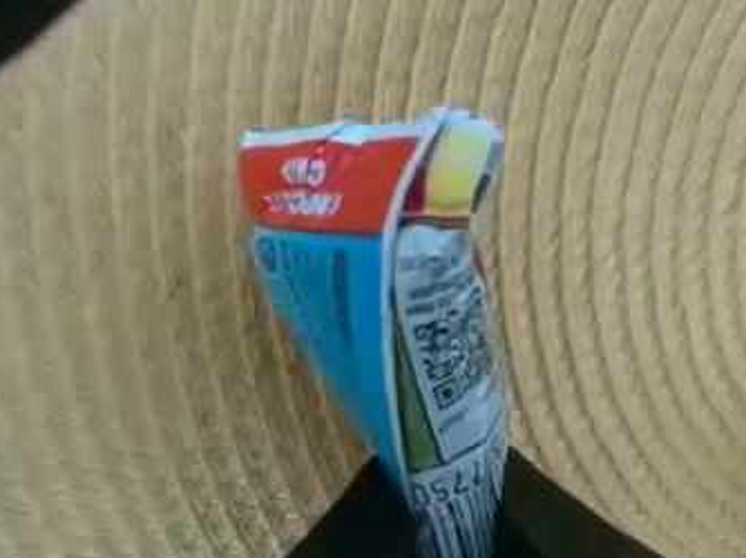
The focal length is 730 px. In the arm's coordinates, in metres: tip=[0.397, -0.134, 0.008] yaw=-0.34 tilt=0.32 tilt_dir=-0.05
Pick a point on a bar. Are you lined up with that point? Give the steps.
Bar: pixel (391, 306)
Spot straight below the gripper: (428, 456)
Gap right in the image ≈ -0.015 m
Gap up in the image ≈ 0.032 m
Image right, in the arm's axes = (cos(yaw), sin(yaw)) = (cos(-0.34), sin(-0.34)) = (0.943, -0.333)
Image up, in the arm's axes = (-sin(yaw), cos(yaw)) = (0.333, 0.943)
Move = gap right × image right + gap up × image up = -0.015 × (0.943, -0.333) + 0.032 × (0.333, 0.943) = (-0.003, 0.035) m
New position = tip + move = (0.397, -0.134) + (-0.003, 0.035) = (0.394, -0.099) m
Distance to move = √((-0.003)² + 0.035²) = 0.035 m
Lined up (within 0.02 m)? 0.035 ≥ 0.02, so no
